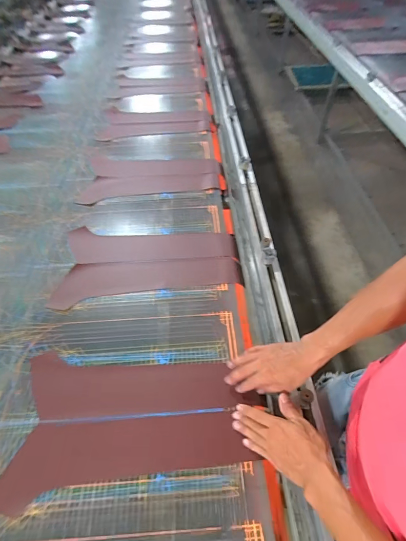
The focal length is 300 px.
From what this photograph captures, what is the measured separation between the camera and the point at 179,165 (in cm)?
103.3

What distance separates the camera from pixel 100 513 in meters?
0.49

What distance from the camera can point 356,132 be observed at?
6.993ft

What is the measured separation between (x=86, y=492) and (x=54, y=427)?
5.54 inches

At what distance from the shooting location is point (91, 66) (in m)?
1.46

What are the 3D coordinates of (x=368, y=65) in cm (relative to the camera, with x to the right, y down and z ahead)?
(75.9, -94.0, 136.4)

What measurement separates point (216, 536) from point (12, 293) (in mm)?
664

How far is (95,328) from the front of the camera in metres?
0.68

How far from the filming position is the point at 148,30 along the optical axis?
166.1 cm

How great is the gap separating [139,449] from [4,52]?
6.020ft

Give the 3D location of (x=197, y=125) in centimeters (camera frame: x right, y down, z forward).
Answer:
(-2.2, -57.6, 118.1)

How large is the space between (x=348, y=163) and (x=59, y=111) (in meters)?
1.88

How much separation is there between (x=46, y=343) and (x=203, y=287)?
0.38 metres

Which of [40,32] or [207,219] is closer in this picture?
[207,219]

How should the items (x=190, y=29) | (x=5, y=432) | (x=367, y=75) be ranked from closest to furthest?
(x=5, y=432) → (x=367, y=75) → (x=190, y=29)

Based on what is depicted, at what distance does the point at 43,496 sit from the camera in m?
0.50

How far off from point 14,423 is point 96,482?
196 mm

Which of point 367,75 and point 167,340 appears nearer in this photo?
point 167,340

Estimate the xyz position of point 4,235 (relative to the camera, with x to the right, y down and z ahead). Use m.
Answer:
(-0.560, -0.100, 0.840)

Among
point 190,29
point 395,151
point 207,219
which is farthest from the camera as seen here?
point 395,151

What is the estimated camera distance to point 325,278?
5.268ft

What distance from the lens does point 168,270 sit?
770 mm

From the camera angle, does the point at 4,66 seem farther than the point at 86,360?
Yes
